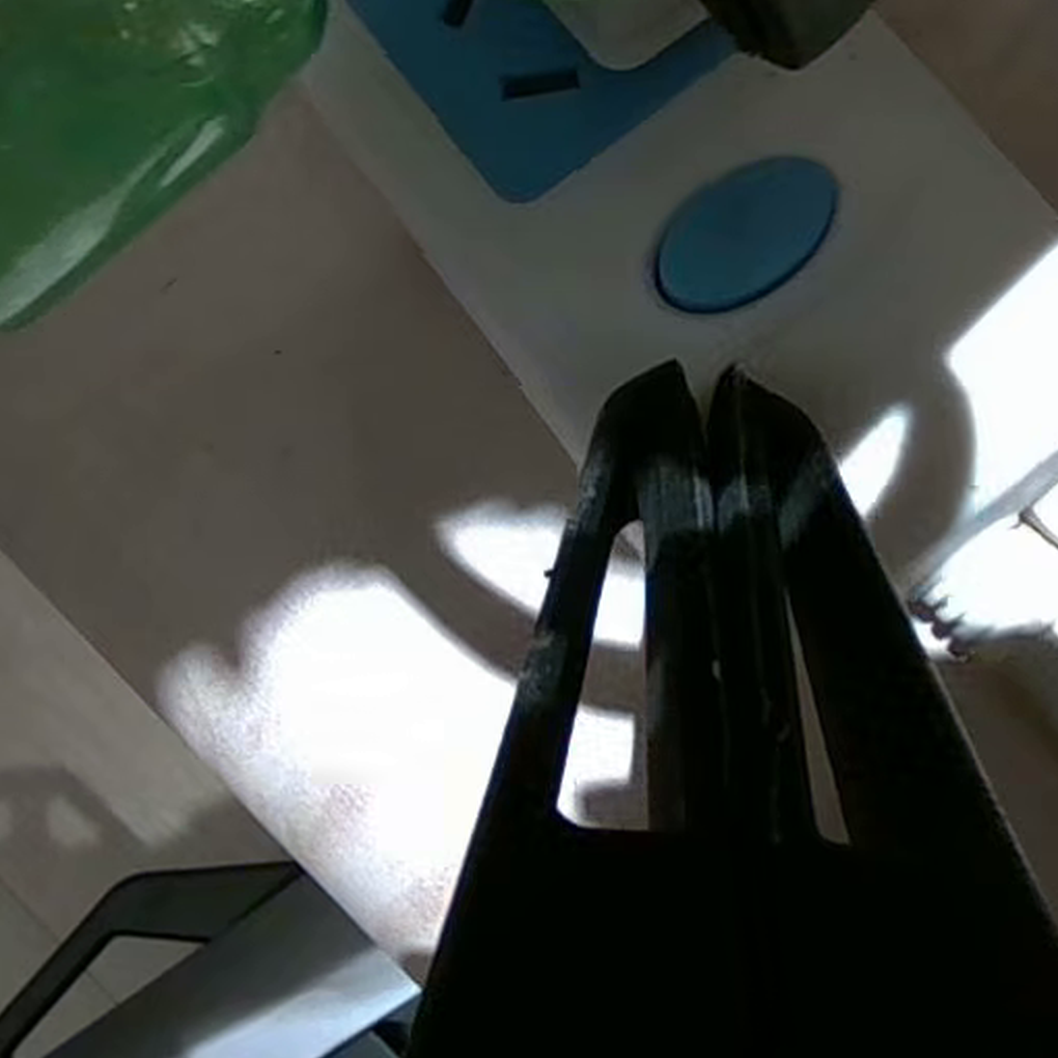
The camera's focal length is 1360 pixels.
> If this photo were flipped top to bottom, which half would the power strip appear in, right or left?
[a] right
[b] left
a
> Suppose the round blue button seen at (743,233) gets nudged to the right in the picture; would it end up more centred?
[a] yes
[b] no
b
